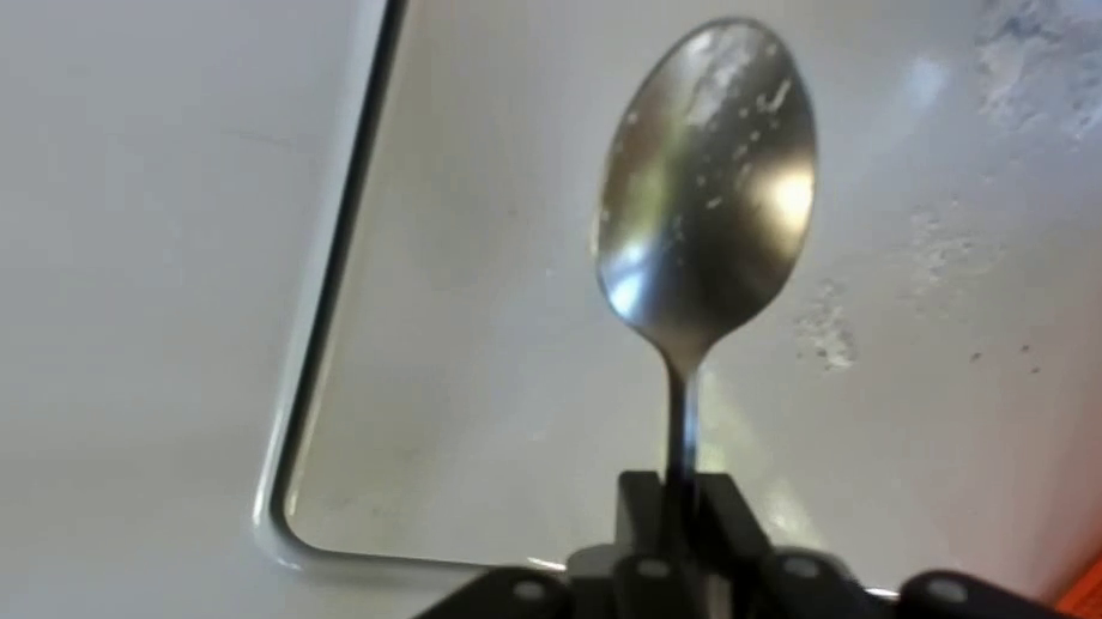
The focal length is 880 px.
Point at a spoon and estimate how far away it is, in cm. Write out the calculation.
Position in the image: (707, 193)
Edge pixels: (594, 235), (764, 307)
Span in pixels = sqrt((764 - 594)**2 + (307 - 235)**2) = 185 px
Real span ~ 3.2 cm
Distance from the camera = focal length * real span / span in pixels = 880 * 3.2 / 185 = 15.2 cm
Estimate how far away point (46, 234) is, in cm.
15.4
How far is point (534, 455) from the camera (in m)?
0.212
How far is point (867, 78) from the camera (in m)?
0.170
